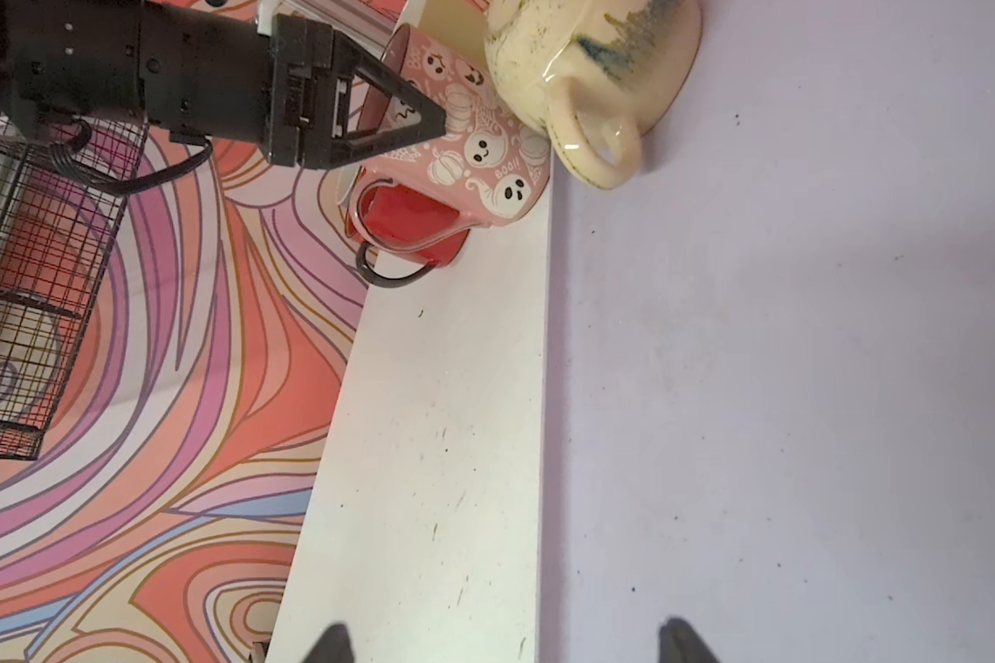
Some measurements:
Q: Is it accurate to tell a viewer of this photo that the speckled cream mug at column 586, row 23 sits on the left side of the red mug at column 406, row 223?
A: No.
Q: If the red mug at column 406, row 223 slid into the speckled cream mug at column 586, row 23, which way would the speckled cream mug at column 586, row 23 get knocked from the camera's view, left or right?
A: Right.
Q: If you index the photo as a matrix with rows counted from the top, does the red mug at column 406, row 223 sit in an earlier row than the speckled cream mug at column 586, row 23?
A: No.
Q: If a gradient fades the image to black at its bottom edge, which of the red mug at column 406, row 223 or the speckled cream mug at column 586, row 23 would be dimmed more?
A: The red mug.
